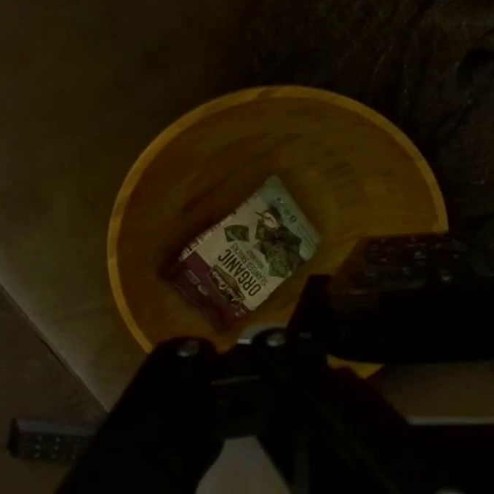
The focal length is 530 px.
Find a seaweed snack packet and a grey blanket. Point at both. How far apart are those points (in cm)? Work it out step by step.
Seaweed snack packet: at (251, 251), depth ~ 51.4 cm
Grey blanket: at (457, 49), depth ~ 38.1 cm
Gap in the image plane ~ 22.3 cm
Depth gap = 51.4 - 38.1 = 13.3 cm
Distance = sqrt(gap in the image plane**2 + depth gap**2) = sqrt(22.3**2 + 13.3**2) = 26.0 cm
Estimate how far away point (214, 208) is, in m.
0.521
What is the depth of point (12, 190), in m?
0.530
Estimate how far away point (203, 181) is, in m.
0.508
